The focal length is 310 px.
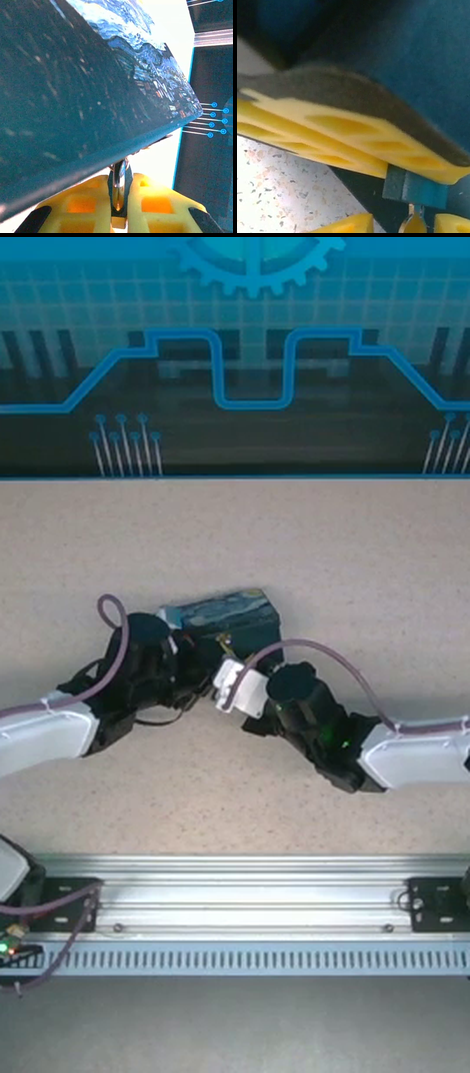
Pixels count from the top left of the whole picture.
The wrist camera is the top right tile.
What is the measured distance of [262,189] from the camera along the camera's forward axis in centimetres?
17.3

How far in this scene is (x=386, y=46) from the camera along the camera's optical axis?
0.094 ft

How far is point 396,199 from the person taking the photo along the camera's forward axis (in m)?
0.08

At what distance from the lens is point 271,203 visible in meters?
0.17

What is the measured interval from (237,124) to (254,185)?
118 millimetres

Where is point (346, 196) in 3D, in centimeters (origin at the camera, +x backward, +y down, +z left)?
(-19.2, 5.0, 0.4)

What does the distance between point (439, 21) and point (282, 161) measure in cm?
16.4

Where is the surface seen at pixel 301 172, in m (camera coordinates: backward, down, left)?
(-0.187, 0.033, 0.030)

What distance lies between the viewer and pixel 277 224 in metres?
0.17

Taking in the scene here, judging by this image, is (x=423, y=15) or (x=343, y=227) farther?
(x=343, y=227)

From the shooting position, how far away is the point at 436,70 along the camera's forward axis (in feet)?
0.11

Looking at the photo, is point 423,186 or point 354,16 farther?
point 423,186

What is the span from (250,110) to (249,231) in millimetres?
129

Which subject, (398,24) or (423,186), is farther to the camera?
(423,186)

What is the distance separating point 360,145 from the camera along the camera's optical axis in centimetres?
5.4

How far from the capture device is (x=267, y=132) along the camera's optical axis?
0.06 meters

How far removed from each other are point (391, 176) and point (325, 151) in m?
0.02
